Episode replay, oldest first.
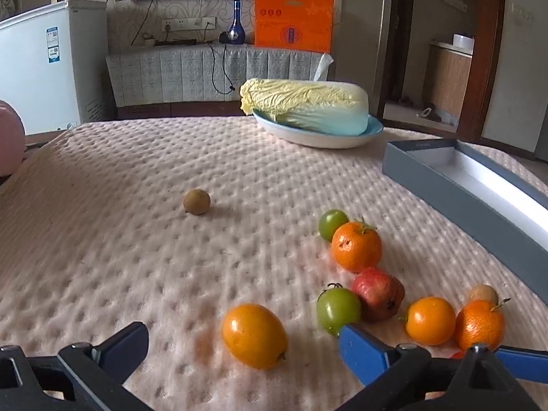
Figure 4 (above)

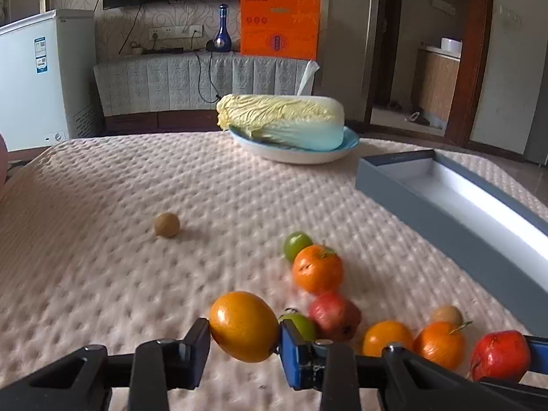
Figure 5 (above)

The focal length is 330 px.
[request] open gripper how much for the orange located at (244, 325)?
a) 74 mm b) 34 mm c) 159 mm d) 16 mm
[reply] b
